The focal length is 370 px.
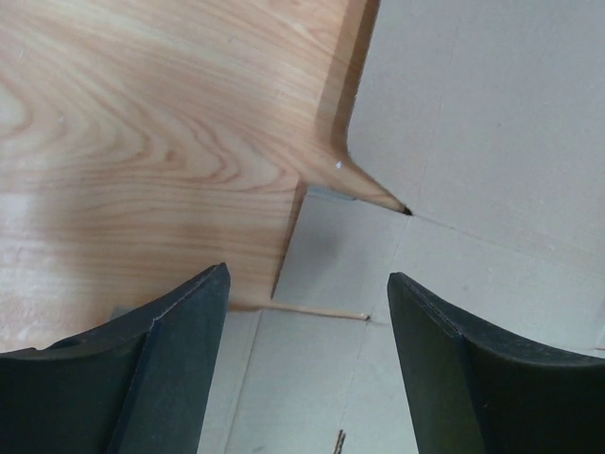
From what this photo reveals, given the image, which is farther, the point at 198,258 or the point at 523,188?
the point at 523,188

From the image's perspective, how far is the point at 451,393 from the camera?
8.2cm

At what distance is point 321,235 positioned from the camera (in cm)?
17.3

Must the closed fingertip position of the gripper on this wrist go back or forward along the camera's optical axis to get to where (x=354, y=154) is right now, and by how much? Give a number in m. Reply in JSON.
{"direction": "forward", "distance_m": 0.026}

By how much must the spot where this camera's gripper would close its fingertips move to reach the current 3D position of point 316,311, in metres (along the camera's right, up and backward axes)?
(0.005, -0.021, -0.028)

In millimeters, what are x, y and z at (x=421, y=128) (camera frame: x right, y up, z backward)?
(59, 53, -192)

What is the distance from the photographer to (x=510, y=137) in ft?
0.744

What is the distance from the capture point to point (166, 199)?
13.9 cm

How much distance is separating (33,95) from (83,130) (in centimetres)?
1.7

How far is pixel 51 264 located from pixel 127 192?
1.37 inches

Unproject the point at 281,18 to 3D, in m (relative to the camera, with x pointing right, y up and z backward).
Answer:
(-0.011, 0.087, -0.150)

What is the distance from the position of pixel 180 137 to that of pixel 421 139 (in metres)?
0.121

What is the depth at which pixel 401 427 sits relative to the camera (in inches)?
8.49

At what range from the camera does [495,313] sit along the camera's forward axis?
0.796 feet

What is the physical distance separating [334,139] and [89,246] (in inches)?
4.29

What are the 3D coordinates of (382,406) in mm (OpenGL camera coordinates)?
(42, -99, -206)

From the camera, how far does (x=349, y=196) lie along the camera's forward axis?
178 mm

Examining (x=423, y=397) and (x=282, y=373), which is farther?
(x=282, y=373)

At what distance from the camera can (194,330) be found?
0.108 m

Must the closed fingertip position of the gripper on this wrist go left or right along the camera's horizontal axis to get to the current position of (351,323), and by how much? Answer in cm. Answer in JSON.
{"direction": "right", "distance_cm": 2.3}

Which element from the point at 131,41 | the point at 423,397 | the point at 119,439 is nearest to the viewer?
the point at 119,439

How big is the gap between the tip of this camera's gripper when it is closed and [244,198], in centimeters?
4.1

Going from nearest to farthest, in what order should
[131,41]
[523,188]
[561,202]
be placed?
[131,41]
[523,188]
[561,202]

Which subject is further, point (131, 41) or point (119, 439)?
point (131, 41)

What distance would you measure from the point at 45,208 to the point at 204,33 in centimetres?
8.4

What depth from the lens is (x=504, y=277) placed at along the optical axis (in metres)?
0.242

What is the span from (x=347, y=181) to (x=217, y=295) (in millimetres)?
81
